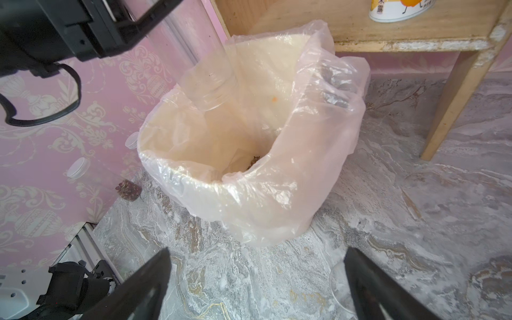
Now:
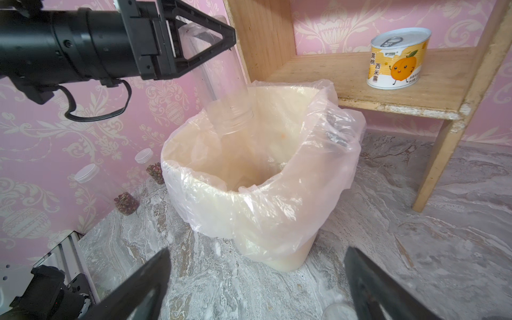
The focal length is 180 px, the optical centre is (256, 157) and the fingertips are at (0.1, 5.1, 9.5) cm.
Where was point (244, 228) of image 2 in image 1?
[236, 219]
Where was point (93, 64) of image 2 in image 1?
[8, 50]
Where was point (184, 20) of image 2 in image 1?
out of view
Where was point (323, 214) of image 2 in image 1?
[324, 189]
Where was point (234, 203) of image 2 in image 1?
[219, 196]
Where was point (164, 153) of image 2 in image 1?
[141, 142]
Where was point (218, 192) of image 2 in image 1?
[200, 184]
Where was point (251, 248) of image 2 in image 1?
[248, 236]
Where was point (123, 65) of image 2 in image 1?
[49, 44]
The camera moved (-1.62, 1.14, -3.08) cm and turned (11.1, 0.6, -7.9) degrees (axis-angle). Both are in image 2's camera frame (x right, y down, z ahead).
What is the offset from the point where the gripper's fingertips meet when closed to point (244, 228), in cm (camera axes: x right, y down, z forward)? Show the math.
Same point in image 1: (236, 219)
Lens distortion: small
With the camera's turn undone = (236, 219) rotated by (-11.1, -0.6, 7.9) degrees = (221, 257)
Shift in y = 257 - 228 = 29 px
Pixels from centre = 257 - 157 = 100 px
Depth = (focal length * move down - pixels from centre * move ahead) / shift = (180 * 1.14 - 100 * (-3.08)) / 29 = (205.2 - (-308)) / 29 = 513.2 / 29 = 17.7 cm
Right of the camera ~ -1.1 cm
Down from the camera ~ 6.6 cm
Offset = (right, down, depth) - fingertips = (-1.1, 6.6, 17.7) - (0.1, 5.1, 9.5) = (-1.2, 1.5, 8.2) cm
Would closing now pinch that exact spot? no
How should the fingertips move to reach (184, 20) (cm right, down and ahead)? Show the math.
Same point in image 1: out of view, so can't triangulate
Depth by eye ~ 18.1 cm
Right of the camera ~ -7.2 cm
Down from the camera ~ -12.8 cm
Offset = (right, down, depth) - fingertips = (-7.2, -12.8, 18.1) - (0.1, 5.1, 9.5) = (-7.3, -17.9, 8.6) cm
Would closing now pinch that exact spot? no
